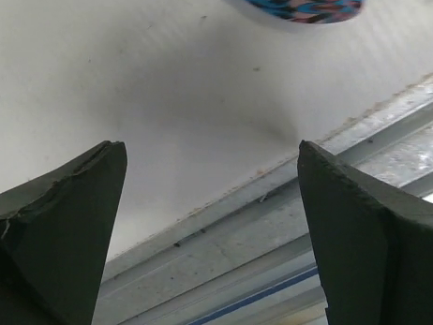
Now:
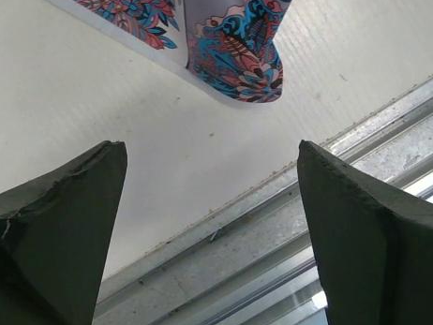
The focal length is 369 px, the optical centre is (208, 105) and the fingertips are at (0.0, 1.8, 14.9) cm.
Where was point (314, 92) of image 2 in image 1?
out of view
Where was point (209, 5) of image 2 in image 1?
out of view
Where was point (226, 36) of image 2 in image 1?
out of view
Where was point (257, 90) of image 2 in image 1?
[326, 4]
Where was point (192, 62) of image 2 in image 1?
out of view
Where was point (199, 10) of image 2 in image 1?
out of view
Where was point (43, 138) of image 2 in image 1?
[27, 82]
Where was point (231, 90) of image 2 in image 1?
[281, 6]
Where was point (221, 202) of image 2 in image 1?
[274, 160]
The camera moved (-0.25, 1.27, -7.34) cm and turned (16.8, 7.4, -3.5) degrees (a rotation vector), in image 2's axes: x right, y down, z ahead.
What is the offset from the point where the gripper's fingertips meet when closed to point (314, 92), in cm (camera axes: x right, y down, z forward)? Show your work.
Same point in image 1: out of view, so can't triangulate
Depth ≈ 21.7 cm
Right of the camera = (x − centre x) × depth / focal length = (314 − 208) × 21.7 / 369 = 6.2 cm
Down from the camera = (y − centre y) × depth / focal length = (92 − 105) × 21.7 / 369 = -0.8 cm
From the fingertips = (right, down, depth) − fingertips = (6.2, -0.8, 21.7) − (0.0, 1.8, 14.9) = (6.2, -2.6, 6.8) cm
Between the fingers? no
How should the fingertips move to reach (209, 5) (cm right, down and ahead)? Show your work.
Same point in image 1: out of view, so can't triangulate
Depth ≈ 16.5 cm
Right of the camera = (x − centre x) × depth / focal length = (209 − 208) × 16.5 / 369 = 0.0 cm
Down from the camera = (y − centre y) × depth / focal length = (5 − 105) × 16.5 / 369 = -4.5 cm
From the fingertips = (right, down, depth) − fingertips = (0.0, -4.5, 16.5) − (0.0, 1.8, 14.9) = (0.0, -6.3, 1.6) cm
Between the fingers? no
